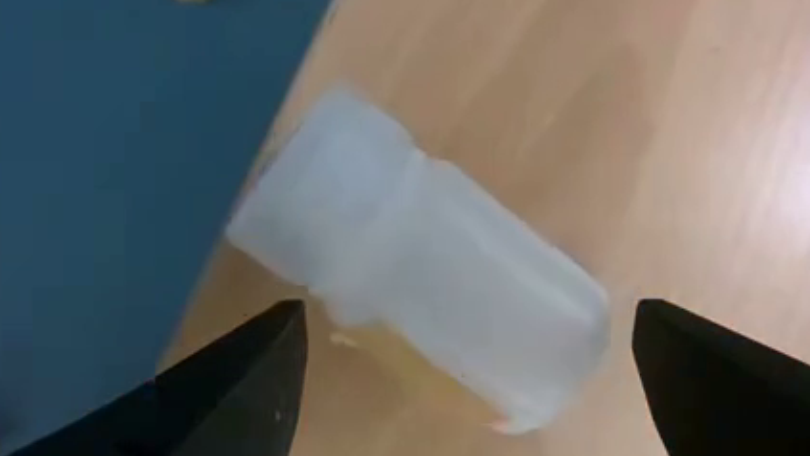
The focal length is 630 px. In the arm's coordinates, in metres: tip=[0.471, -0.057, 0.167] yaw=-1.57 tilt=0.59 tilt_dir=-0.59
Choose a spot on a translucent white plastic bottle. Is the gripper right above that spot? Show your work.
Translucent white plastic bottle: pixel (422, 261)
Spot straight below the gripper: (487, 330)
Offset right in the image: about -0.013 m
Offset up in the image: about 0.012 m
Image right, in the arm's axes = (cos(yaw), sin(yaw)) = (cos(-1.57), sin(-1.57)) = (0.001, -1.000)
Image up, in the arm's axes = (-sin(yaw), cos(yaw)) = (1.000, 0.001)
Move = offset right * image right + offset up * image up = -0.013 * (0.001, -1.000) + 0.012 * (1.000, 0.001) = (0.012, 0.013) m
New position = tip + move = (0.471, -0.057) + (0.012, 0.013) = (0.483, -0.044) m
Distance to move = sqrt(0.012^2 + 0.013^2) = 0.018 m
Lined up (within 0.02 m)? 0.018 < 0.02, so yes
